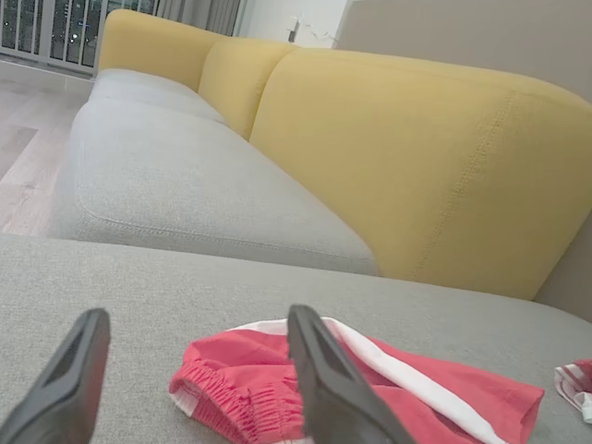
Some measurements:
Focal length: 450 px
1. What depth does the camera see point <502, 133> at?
75.6 centimetres
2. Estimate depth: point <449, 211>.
78.7 centimetres
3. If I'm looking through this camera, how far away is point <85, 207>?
61.4 centimetres
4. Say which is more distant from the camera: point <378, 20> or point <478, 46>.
point <378, 20>
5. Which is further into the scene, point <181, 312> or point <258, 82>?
point <258, 82>
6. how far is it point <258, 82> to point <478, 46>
72.4 centimetres
